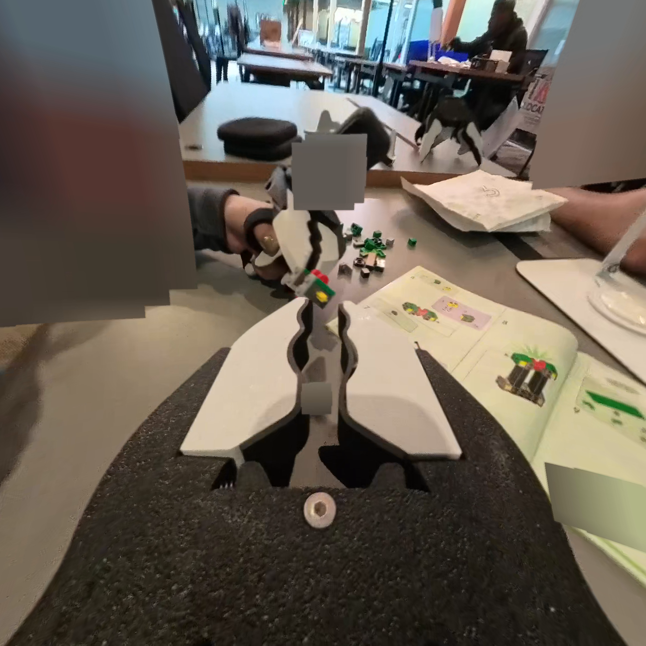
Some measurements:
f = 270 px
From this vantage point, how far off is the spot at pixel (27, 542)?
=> 143 millimeters
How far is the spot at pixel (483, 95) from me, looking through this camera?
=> 2492 millimeters
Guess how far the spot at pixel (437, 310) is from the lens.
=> 303 millimeters
